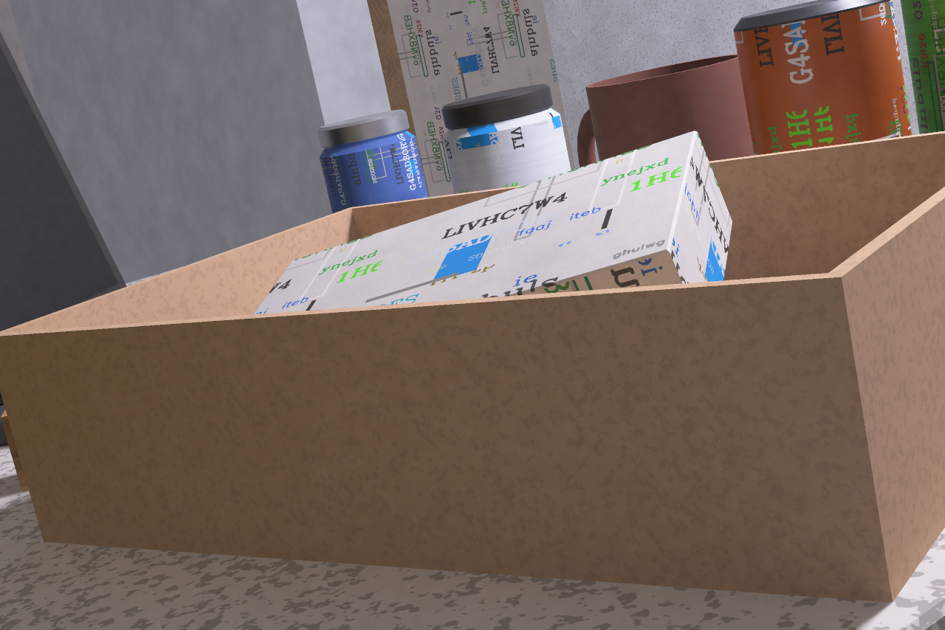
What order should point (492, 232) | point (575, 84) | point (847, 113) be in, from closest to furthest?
point (492, 232) → point (847, 113) → point (575, 84)

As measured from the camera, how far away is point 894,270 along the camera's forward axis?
31.8 centimetres

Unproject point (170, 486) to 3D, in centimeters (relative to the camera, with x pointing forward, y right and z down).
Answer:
(43.3, -9.5, 5.4)

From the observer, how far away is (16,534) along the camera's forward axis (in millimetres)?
496

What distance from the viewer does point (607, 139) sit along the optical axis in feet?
2.284

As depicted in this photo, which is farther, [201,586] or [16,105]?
[16,105]

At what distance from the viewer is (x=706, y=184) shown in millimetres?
444

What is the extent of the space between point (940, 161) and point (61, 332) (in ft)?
0.975

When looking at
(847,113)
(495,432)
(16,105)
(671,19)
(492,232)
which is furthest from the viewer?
(671,19)

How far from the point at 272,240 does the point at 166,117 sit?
4.841ft

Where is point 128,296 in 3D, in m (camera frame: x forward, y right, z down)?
(0.511, -0.128, -0.007)

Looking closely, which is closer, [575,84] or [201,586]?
[201,586]

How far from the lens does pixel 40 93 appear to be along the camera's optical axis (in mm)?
2313

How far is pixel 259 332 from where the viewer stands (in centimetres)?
39.2

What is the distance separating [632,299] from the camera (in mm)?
320

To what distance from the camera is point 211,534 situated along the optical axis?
42.9cm

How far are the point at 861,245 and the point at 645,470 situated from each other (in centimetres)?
19.6

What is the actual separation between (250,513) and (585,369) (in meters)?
0.134

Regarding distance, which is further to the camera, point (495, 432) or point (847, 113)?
point (847, 113)

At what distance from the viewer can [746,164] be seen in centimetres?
50.6

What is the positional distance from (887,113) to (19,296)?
0.543 m

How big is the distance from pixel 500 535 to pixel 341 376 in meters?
0.062

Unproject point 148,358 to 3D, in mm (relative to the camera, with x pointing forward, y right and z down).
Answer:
(422, -99, 13)
